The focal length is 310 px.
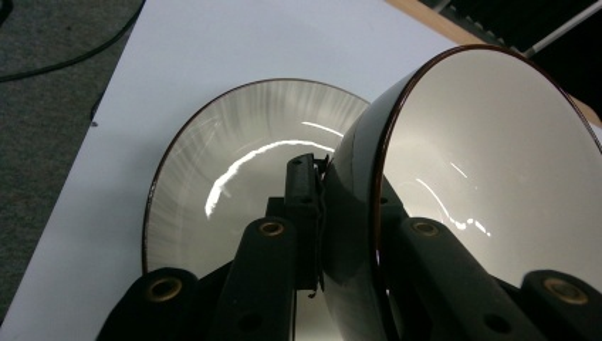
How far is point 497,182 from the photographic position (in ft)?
0.553

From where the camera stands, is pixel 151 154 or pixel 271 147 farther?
pixel 271 147

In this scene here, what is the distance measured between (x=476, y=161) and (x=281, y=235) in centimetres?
14.3

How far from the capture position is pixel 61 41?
759 mm

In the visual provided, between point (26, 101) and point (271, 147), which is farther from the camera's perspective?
point (26, 101)

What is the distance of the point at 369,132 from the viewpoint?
9.1 centimetres

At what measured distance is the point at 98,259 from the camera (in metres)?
0.123

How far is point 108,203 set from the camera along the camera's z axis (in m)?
0.133

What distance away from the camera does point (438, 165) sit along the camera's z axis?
173 millimetres

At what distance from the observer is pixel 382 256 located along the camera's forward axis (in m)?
0.074

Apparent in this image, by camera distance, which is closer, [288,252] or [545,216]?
[288,252]

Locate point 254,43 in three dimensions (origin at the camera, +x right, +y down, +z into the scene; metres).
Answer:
(-0.033, -0.090, 0.217)

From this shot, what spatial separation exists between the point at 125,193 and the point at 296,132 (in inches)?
3.77

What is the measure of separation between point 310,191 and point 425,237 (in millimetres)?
35

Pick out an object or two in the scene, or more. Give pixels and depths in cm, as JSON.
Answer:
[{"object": "plate", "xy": [234, 176], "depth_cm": 15.8}, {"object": "bowl", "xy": [490, 192], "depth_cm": 17.1}]

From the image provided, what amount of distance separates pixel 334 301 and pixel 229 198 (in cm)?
8.3

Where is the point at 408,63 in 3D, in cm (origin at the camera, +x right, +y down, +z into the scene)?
(10.7, -10.7, 30.7)

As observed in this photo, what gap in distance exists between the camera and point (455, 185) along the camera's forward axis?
175 mm
